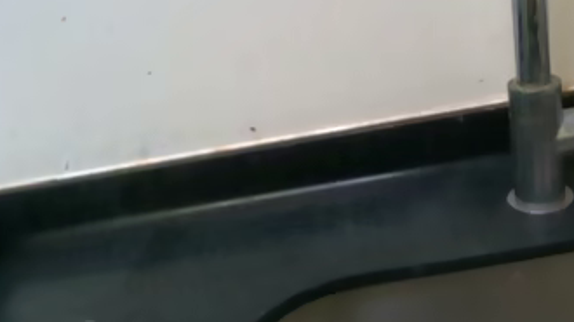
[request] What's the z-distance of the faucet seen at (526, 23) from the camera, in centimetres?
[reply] Maybe 36.5 centimetres.
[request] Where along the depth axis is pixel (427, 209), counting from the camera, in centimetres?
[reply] Close to 44.3 centimetres.
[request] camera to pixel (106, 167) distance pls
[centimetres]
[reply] Depth: 54.0 centimetres.
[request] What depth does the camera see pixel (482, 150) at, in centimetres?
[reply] Roughly 47.9 centimetres.
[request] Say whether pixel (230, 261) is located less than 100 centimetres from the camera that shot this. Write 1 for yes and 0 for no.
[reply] 1
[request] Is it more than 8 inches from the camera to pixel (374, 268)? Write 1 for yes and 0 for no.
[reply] 1
